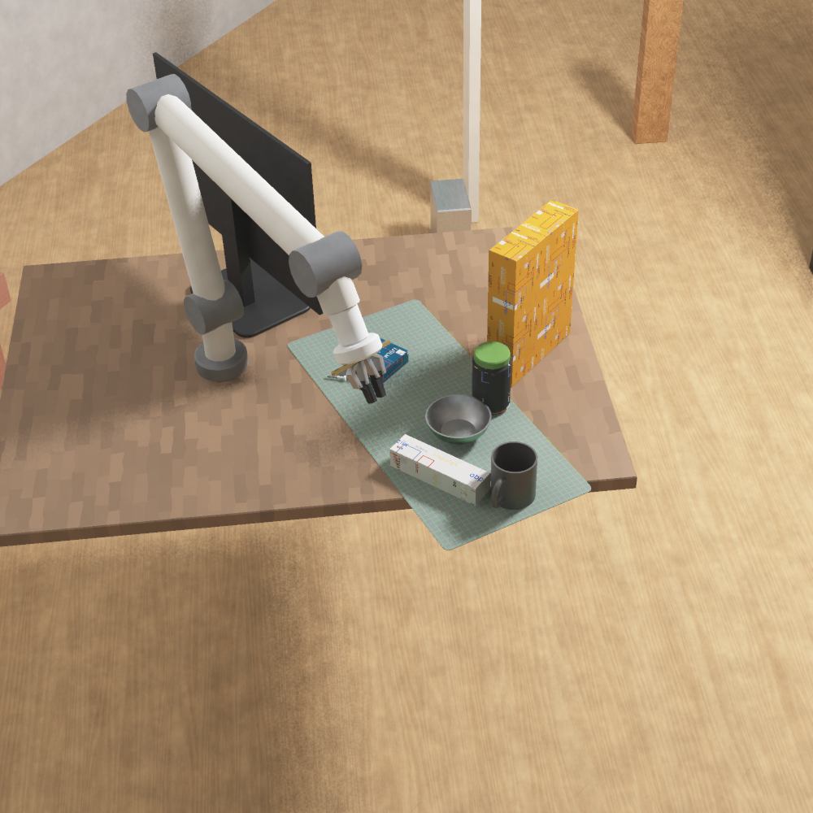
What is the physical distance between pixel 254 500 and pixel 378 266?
2.309 feet

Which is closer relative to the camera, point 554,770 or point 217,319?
point 217,319

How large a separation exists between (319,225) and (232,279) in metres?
1.727

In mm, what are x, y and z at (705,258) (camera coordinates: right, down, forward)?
(916, -455, 4247)

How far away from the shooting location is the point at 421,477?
237.0 cm

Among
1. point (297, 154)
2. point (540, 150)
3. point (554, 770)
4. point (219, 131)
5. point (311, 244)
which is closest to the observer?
point (311, 244)

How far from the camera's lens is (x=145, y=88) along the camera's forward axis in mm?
2305

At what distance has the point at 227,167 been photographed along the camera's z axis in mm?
2189

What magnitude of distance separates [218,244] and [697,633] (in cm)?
202.6

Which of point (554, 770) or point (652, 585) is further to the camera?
point (652, 585)

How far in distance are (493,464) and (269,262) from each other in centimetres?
64.4

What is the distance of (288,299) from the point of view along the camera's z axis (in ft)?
9.052

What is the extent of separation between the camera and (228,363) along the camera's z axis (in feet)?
8.439

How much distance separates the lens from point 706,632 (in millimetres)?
3150

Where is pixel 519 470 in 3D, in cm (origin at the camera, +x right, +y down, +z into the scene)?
(19.3, 10.9, 235.6)

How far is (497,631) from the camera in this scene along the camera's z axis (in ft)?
10.393

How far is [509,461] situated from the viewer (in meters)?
2.345

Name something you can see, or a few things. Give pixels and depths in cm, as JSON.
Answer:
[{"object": "bowl", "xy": [458, 419], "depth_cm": 248.6}]
